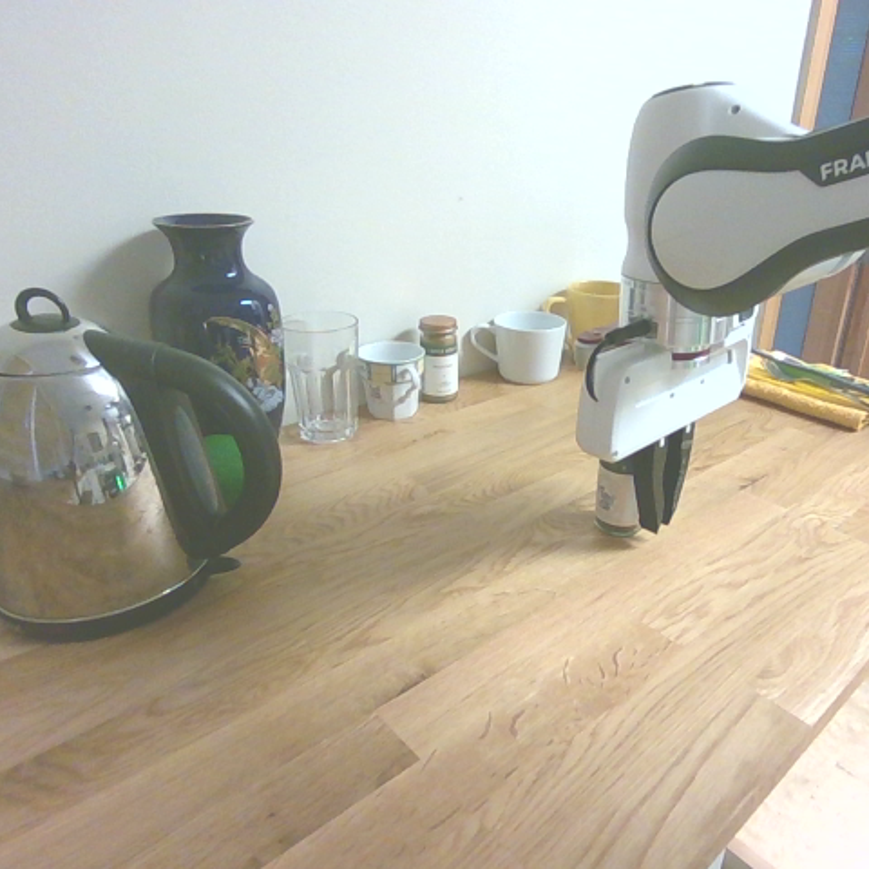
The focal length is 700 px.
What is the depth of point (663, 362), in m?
0.536
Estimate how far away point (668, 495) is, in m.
0.632
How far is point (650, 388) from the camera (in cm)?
53.8
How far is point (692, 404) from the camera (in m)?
0.586
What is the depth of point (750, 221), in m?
0.368
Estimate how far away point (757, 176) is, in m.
0.362
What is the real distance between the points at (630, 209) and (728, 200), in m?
0.152
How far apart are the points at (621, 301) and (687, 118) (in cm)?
13.8
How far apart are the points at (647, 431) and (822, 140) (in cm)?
25.3
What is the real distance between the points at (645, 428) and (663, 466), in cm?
6.5
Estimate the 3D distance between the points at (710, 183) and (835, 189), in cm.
6.3
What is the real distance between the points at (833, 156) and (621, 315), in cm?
22.9
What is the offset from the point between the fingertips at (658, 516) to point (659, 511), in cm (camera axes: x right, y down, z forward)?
-0.2, -0.7, -2.3
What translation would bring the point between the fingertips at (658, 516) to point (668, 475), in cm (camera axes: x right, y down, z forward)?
0.8, -3.8, -1.1
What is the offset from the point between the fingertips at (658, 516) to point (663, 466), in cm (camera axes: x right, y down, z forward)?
-0.2, -4.8, -4.1
